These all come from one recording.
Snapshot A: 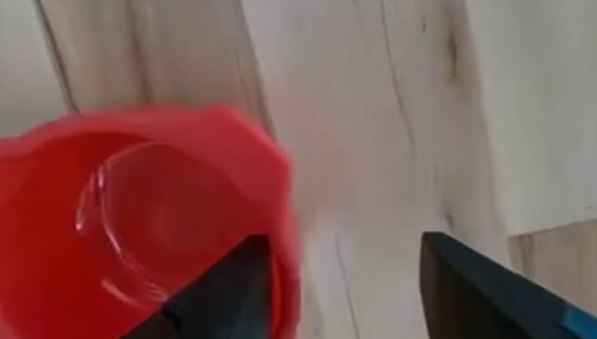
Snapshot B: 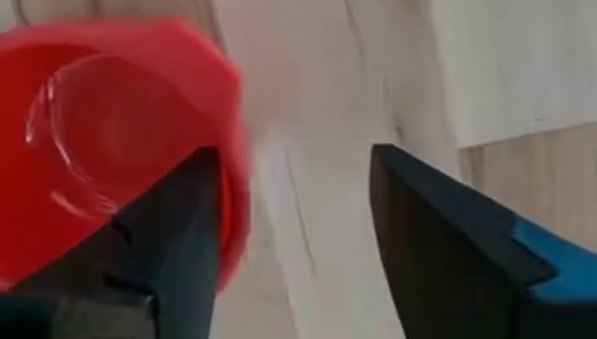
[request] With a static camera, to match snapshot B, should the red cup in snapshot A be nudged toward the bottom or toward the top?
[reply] toward the top
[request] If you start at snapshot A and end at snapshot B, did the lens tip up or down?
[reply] down
